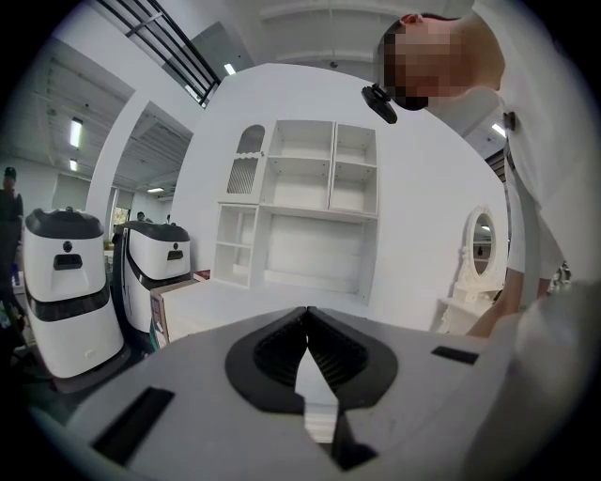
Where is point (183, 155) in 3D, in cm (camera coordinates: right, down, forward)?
(-171.3, -119.5, 148.9)

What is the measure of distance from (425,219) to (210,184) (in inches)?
77.05

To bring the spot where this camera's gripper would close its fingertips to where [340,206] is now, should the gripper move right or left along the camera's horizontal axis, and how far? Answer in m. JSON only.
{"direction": "right", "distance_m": 0.260}

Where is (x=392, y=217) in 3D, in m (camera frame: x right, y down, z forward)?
(0.652, -0.158, 0.939)

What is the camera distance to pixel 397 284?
2.995 feet

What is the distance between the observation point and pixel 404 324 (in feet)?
2.90

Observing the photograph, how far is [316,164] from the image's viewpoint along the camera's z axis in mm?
847

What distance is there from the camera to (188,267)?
1.05 metres

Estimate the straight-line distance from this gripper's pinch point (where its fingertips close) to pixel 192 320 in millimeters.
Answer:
628

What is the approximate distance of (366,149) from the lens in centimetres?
93.2

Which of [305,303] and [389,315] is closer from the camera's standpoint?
[305,303]

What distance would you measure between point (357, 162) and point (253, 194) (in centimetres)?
65.5

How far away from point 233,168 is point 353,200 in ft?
2.83

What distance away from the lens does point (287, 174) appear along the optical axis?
1023 mm

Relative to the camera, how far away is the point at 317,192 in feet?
3.32

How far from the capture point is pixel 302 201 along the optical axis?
3.354ft

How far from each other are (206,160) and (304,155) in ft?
3.71

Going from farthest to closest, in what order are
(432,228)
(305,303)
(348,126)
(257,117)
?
(257,117)
(432,228)
(348,126)
(305,303)

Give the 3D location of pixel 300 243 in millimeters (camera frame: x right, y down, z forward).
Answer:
(-25, 36, 1049)

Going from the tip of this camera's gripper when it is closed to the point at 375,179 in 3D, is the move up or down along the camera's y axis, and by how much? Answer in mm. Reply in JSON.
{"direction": "up", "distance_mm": 416}

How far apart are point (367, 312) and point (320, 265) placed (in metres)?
0.46

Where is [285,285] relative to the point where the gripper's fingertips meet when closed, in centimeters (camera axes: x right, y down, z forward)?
(-13.9, 27.6, 86.4)

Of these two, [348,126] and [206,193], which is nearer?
[348,126]

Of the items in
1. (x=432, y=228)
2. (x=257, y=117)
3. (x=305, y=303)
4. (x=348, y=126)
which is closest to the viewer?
(x=305, y=303)

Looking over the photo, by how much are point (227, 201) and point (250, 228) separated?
0.34 meters

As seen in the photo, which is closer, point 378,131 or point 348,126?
point 348,126

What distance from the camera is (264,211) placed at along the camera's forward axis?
885 millimetres
